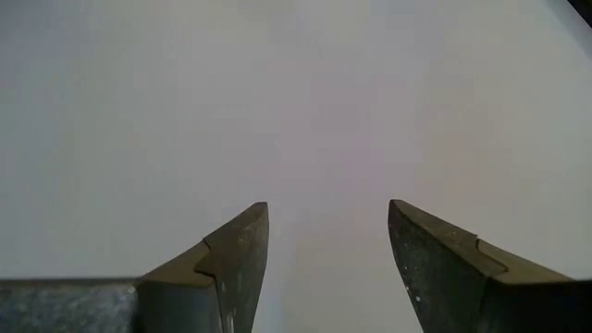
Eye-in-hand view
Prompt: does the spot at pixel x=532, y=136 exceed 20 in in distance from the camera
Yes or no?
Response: No.

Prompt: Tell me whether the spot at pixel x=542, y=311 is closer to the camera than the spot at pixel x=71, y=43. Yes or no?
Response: Yes.

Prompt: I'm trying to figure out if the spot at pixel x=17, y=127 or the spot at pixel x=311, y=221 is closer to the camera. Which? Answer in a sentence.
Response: The spot at pixel x=311, y=221 is in front.

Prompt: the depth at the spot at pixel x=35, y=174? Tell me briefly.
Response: Looks like 11.4 in.

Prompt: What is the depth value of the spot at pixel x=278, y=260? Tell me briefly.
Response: Looks like 9.6 in.

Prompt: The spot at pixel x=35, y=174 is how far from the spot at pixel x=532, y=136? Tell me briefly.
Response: Around 18.6 in, point to point.

